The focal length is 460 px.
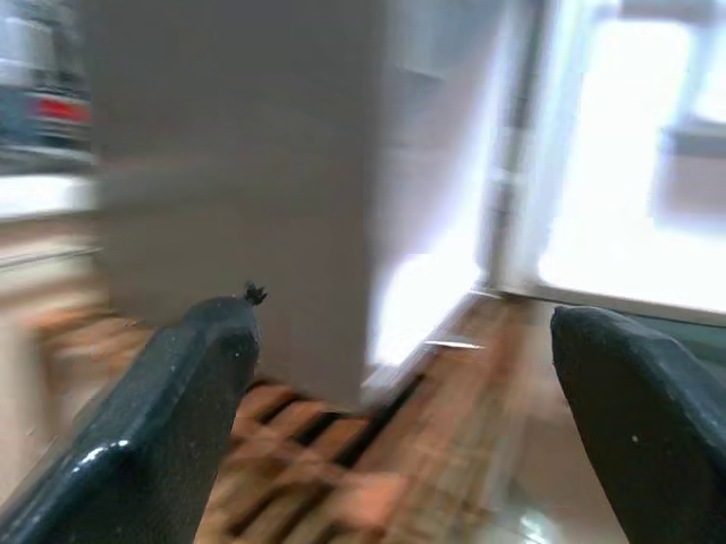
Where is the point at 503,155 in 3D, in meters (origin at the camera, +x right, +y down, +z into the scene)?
(0.216, -0.183, 0.724)

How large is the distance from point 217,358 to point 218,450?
16mm

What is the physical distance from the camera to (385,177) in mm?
396

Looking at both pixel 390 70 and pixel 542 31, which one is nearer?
pixel 390 70

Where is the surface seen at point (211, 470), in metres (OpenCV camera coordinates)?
(-0.025, 0.033, 0.075)

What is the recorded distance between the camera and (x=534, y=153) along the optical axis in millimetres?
694

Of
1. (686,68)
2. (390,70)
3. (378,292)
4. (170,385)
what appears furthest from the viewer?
(686,68)

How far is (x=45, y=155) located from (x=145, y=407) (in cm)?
97.4

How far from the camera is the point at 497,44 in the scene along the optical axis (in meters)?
0.670

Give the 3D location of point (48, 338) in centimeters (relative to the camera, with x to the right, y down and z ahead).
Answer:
(-43.7, 9.1, 63.1)

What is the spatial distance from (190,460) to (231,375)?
0.017 metres

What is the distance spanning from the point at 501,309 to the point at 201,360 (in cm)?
73.9

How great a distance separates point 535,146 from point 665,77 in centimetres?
17.9

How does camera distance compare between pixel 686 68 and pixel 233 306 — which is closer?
pixel 233 306

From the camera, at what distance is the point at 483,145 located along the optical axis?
0.731m

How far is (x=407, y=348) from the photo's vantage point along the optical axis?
22.52 inches

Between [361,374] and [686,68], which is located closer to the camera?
[361,374]

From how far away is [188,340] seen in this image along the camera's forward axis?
0.073 meters

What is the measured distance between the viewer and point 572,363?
9.3 centimetres

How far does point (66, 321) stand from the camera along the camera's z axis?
0.652 m

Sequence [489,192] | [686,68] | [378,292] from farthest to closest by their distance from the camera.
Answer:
[489,192], [686,68], [378,292]

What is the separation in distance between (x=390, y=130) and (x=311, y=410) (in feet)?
0.981

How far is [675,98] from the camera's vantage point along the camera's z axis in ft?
1.981
